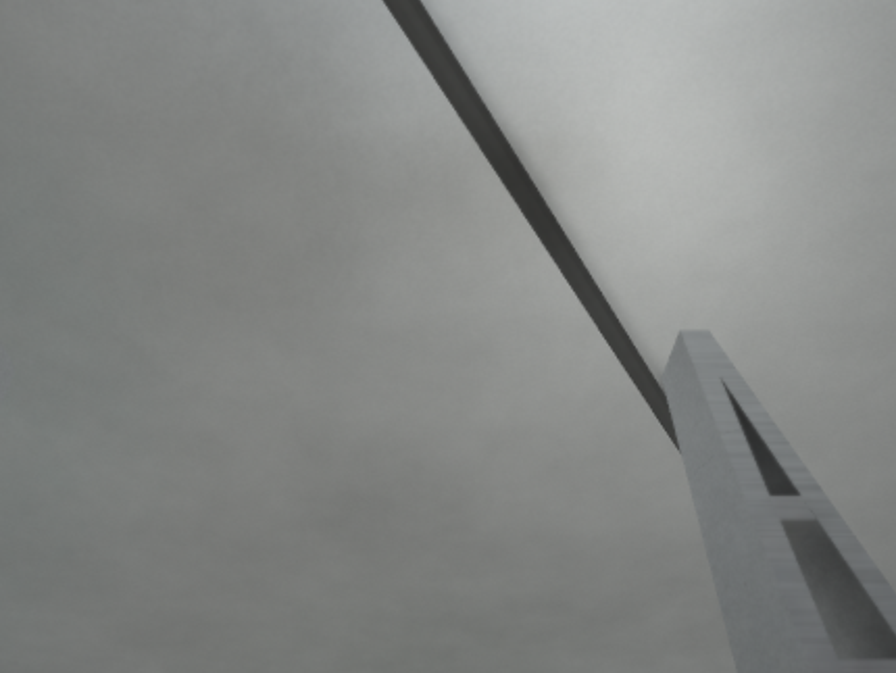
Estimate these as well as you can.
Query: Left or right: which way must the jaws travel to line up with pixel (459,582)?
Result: Right
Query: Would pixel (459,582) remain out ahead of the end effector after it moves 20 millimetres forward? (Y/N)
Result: Y
